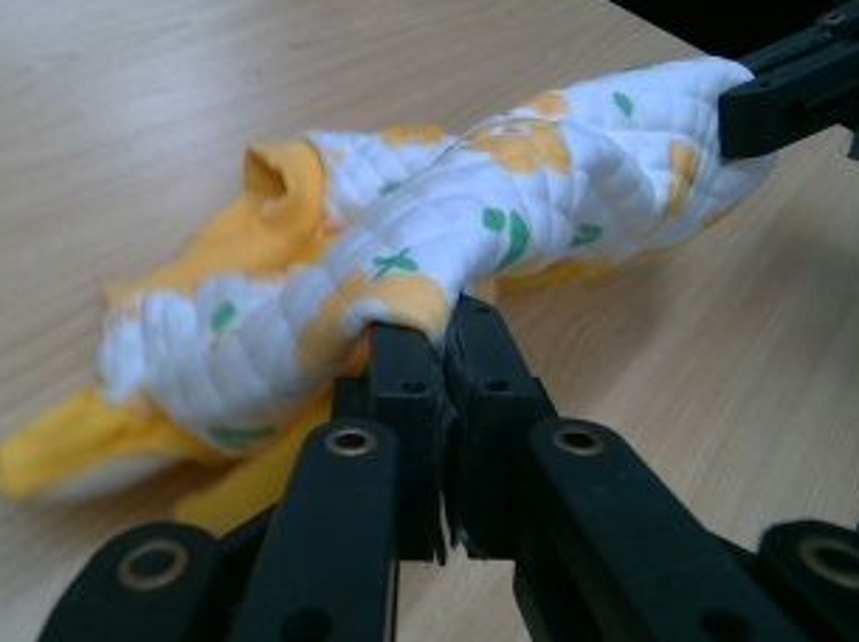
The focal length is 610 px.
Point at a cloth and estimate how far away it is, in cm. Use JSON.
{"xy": [384, 218], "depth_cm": 13.3}
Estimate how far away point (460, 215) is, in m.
0.128
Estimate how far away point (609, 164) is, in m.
0.162
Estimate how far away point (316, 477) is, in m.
0.066
